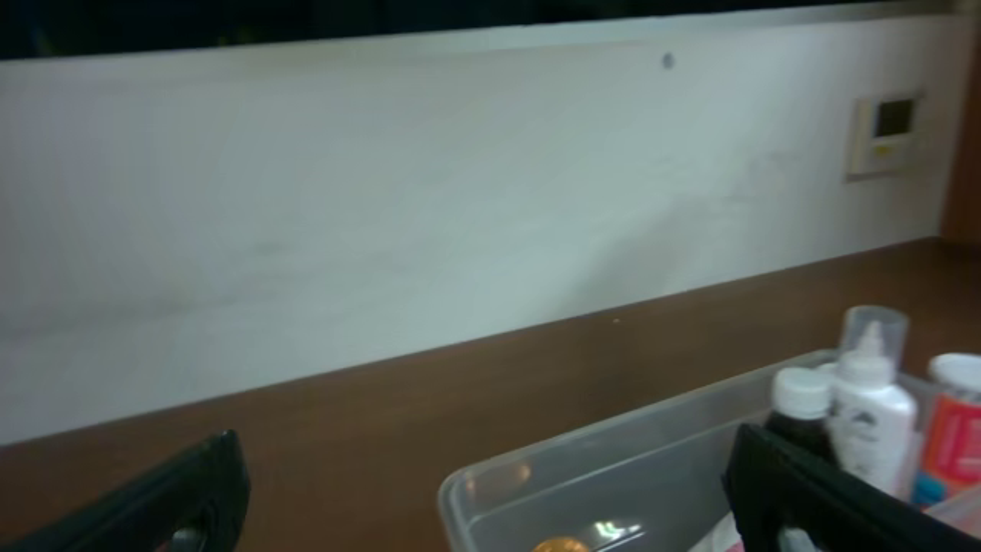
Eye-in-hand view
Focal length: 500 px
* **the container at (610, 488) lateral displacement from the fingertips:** right: 78 millimetres
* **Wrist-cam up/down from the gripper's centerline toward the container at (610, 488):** down
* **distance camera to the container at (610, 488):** 323 millimetres
